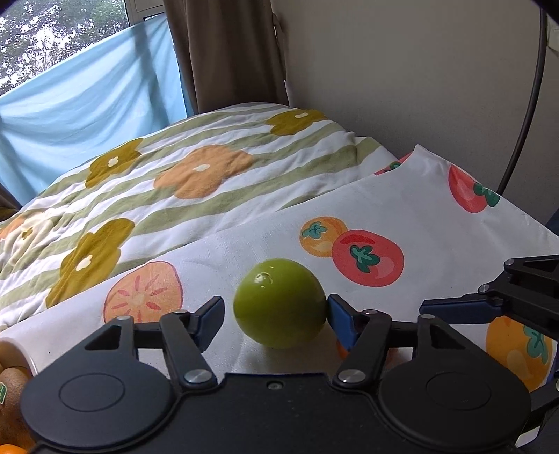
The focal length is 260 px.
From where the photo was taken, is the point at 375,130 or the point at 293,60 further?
the point at 293,60

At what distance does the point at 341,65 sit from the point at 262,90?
53.1cm

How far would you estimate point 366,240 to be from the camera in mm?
216

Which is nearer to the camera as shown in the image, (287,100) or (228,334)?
(228,334)

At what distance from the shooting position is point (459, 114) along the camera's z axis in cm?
52.2

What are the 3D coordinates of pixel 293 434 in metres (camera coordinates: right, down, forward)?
(0.004, 0.040, 0.043)

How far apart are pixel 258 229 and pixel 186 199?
42.2 cm

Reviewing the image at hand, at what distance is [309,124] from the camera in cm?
77.9

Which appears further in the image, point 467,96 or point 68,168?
point 68,168

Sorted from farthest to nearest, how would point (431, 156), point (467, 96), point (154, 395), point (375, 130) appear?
point (375, 130), point (467, 96), point (431, 156), point (154, 395)

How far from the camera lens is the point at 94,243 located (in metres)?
0.527

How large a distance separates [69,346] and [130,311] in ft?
0.250

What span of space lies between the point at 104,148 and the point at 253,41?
960 millimetres

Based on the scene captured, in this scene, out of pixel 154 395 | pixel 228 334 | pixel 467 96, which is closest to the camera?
pixel 154 395

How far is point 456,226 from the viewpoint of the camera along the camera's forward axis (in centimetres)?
21.3

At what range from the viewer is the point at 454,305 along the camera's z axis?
0.406 ft

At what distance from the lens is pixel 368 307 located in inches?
6.78

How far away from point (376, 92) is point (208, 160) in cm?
62.2

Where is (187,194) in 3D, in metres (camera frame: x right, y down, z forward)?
(-0.219, -0.119, 0.616)

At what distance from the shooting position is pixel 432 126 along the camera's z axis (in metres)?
0.629

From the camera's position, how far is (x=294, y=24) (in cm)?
87.3

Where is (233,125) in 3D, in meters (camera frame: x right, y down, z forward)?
(-0.154, -0.433, 0.892)

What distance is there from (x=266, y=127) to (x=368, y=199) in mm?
717
